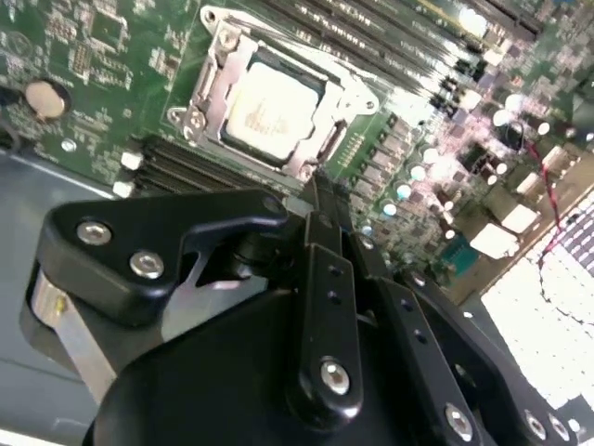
[INFO] the surface at (59,125) depth (from camera): 8.4 inches
[INFO] distant one of the surface at (341,43), the surface at (342,340): The surface at (341,43)
[INFO] estimated depth of the surface at (103,232): 2.9 inches
